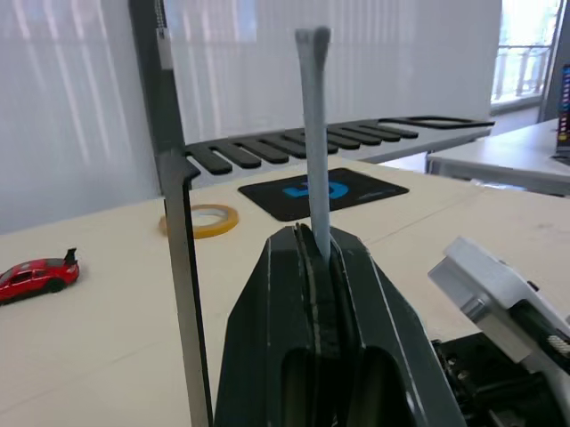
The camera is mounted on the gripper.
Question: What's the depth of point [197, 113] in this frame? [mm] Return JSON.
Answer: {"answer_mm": 795}

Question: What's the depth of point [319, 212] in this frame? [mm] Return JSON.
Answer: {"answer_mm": 75}

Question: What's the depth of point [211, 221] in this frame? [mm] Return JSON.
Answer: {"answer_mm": 545}

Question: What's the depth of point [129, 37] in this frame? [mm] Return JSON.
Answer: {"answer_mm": 699}

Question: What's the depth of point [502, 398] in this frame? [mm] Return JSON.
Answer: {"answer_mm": 152}

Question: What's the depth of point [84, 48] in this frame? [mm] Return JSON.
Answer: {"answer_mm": 662}

